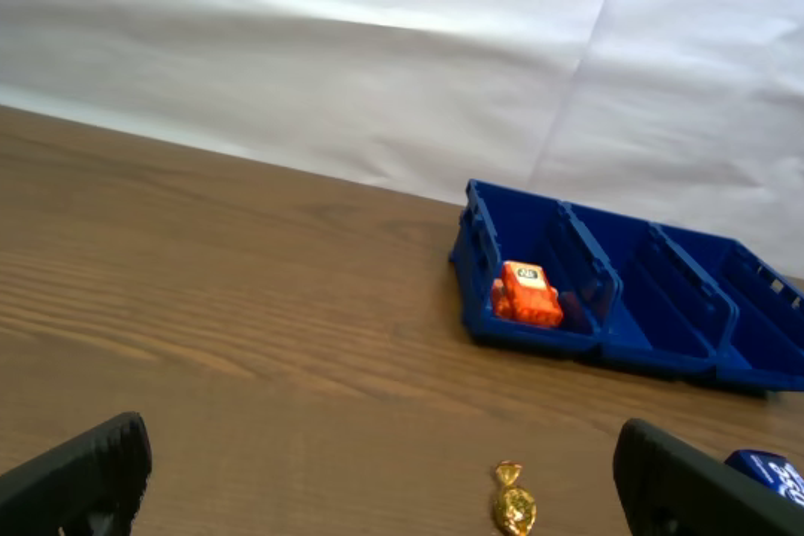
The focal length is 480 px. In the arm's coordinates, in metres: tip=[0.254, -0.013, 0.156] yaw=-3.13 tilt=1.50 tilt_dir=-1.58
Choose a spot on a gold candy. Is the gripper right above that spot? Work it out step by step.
Gold candy: at (517, 511)
Spot straight below the gripper: below the image
Offset right in the image ~ 0.112 m
Offset up in the image ~ 0.101 m
Image right, in the arm's axes = (cos(yaw), sin(yaw)) = (cos(-3.13), sin(-3.13)) = (-1.000, -0.012)
Image up, in the arm's axes = (-sin(yaw), cos(yaw)) = (0.012, -1.000)
Move = offset right * image right + offset up * image up = 0.112 * (-1.000, -0.012) + 0.101 * (0.012, -1.000) = (-0.111, -0.102) m
New position = tip + move = (0.254, -0.013) + (-0.111, -0.102) = (0.143, -0.115) m
Distance to move = sqrt((-0.111)**2 + (-0.102)**2) = 0.151 m
Lined up (within 0.02 m)? 0.151 >= 0.02, so no
